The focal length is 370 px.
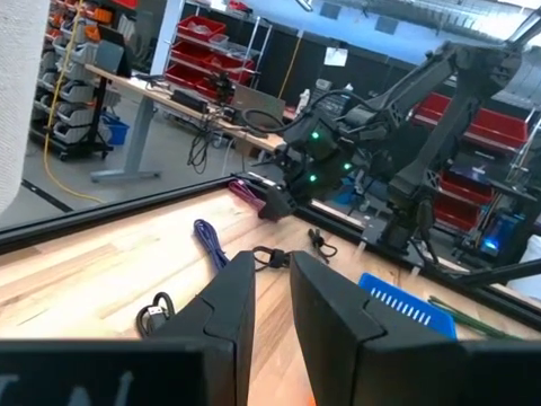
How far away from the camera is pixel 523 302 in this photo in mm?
732

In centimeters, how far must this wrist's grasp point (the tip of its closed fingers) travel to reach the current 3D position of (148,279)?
32.7

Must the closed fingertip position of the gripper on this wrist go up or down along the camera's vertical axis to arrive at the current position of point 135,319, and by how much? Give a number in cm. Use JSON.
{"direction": "down", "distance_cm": 9.0}

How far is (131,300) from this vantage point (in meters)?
0.36

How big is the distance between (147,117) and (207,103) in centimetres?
77.6

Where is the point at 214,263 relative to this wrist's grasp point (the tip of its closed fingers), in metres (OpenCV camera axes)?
(-0.075, 0.059, 0.366)

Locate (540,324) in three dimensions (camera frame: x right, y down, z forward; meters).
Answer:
(0.476, 0.215, 0.678)

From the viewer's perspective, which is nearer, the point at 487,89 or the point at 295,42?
the point at 487,89

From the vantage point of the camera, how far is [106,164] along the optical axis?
10.189 ft

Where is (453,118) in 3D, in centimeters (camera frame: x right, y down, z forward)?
(32.4, -14.9, 67.5)

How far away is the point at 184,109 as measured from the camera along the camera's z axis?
2.19 m

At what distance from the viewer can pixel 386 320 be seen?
66 millimetres

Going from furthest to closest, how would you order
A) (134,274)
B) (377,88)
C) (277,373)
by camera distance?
(377,88), (134,274), (277,373)

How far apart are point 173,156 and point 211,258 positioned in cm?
347.7

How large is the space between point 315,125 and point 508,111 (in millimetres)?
4722

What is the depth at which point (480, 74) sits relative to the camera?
64.6cm

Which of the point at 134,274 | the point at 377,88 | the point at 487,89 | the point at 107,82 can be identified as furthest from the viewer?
the point at 377,88

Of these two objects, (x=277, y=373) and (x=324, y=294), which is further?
(x=277, y=373)

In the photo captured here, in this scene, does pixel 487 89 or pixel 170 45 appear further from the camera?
pixel 170 45

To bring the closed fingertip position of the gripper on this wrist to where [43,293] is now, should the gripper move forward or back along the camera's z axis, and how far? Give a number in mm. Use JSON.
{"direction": "forward", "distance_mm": 211}

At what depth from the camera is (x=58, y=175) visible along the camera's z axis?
8.415 ft

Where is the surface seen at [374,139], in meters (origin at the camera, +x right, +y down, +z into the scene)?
(0.168, -0.103, 0.609)

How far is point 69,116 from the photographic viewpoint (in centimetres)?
276.7

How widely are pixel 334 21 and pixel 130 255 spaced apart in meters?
5.21

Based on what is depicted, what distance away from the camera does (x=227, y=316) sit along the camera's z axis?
0.219 ft

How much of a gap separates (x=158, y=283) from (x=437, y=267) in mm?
556

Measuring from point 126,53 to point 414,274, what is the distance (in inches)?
97.74
